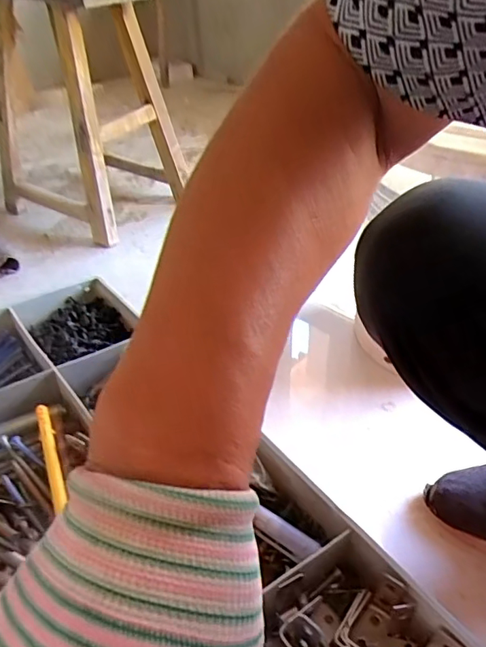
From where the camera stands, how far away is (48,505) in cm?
30.7

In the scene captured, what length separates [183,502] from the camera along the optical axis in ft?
0.551

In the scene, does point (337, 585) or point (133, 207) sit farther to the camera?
point (133, 207)

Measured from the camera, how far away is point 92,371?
392 millimetres

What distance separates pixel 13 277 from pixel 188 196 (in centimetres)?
86.6

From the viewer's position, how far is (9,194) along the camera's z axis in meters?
1.231

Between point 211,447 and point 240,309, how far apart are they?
56 mm

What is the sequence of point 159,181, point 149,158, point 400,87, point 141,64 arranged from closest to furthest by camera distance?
point 400,87, point 141,64, point 159,181, point 149,158

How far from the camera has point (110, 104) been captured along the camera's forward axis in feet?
6.461

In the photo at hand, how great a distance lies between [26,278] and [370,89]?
2.971ft

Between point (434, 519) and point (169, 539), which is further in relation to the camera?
point (434, 519)

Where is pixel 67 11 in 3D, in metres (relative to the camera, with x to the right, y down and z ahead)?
(-0.296, -0.524, 0.957)

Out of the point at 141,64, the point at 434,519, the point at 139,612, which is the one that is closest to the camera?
the point at 139,612

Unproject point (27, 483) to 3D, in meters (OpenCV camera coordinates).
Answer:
(-0.133, 0.099, 0.319)

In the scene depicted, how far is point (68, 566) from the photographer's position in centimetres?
16.8

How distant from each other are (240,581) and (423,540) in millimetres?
466

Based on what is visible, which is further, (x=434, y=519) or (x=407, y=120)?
(x=434, y=519)

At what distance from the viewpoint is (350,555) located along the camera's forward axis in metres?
0.280

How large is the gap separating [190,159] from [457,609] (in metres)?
1.249

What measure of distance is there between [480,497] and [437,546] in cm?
7.2

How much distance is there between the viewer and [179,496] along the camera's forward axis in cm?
16.8

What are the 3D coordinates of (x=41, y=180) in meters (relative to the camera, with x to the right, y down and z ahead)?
(-0.510, -0.358, 1.391)

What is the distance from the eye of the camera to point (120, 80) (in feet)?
6.147
